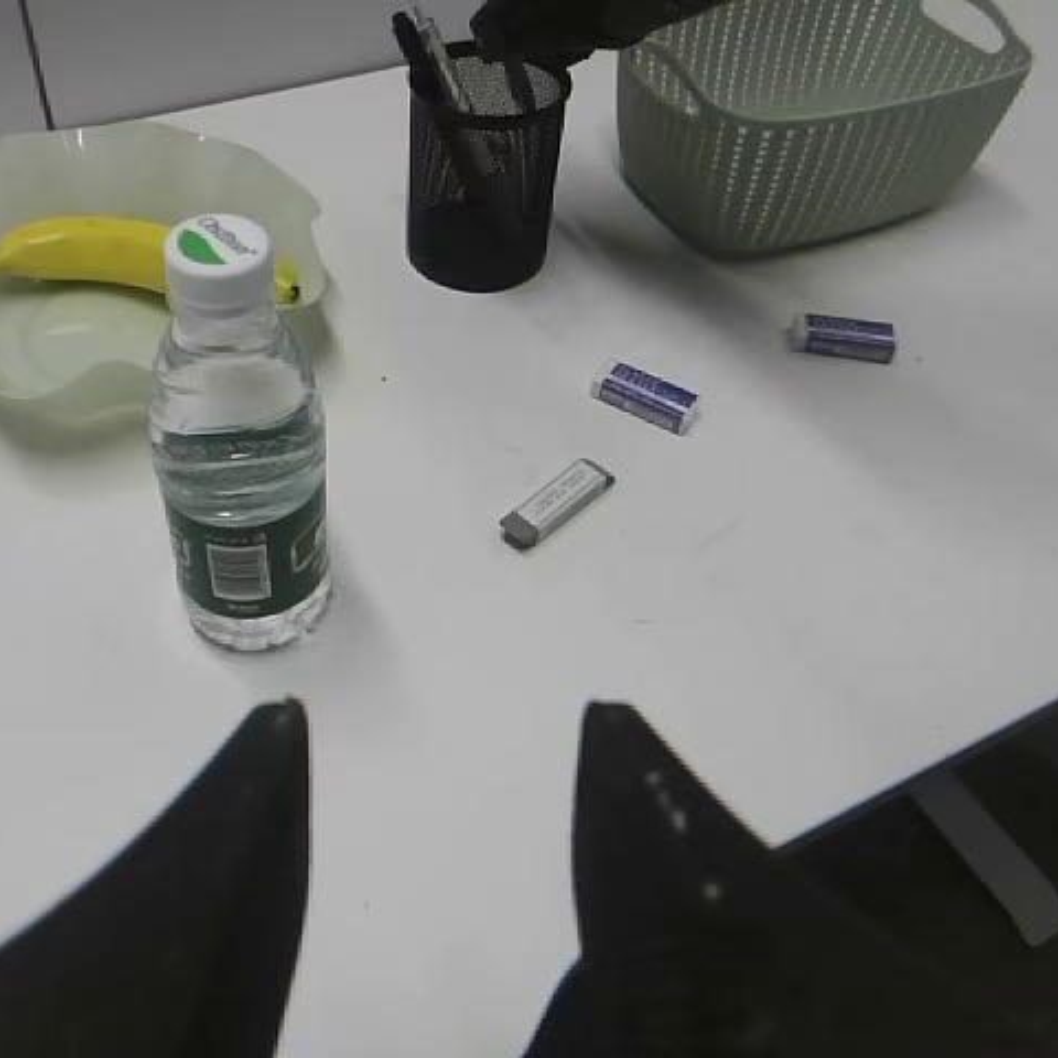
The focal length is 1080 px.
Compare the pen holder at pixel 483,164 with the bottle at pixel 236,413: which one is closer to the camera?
bottle
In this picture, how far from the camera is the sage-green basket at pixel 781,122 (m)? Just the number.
0.532
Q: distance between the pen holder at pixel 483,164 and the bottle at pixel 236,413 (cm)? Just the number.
25.3
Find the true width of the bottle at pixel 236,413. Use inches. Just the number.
2.2
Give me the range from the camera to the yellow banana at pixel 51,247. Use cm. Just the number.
54.3
